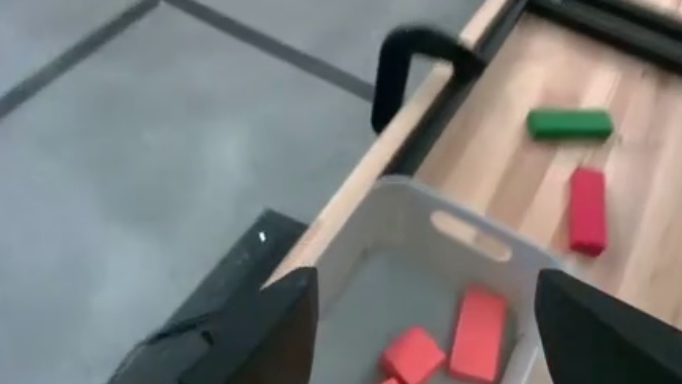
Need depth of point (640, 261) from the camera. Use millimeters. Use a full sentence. The camera is separated from point (640, 261) by 383 millimeters.
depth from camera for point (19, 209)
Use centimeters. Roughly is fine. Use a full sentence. Looking through the camera, point (19, 209) is about 144 centimeters away.
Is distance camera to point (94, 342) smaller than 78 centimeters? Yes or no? no
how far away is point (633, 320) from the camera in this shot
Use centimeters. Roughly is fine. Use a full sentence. The range from the camera to point (633, 320) is 8 centimeters.
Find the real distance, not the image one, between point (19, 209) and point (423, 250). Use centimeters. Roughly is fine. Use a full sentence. The distance from point (19, 209) to point (423, 250) is 141 centimeters.
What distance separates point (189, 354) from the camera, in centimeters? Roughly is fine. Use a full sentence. The z-distance from the camera to point (189, 354) is 7 centimeters.
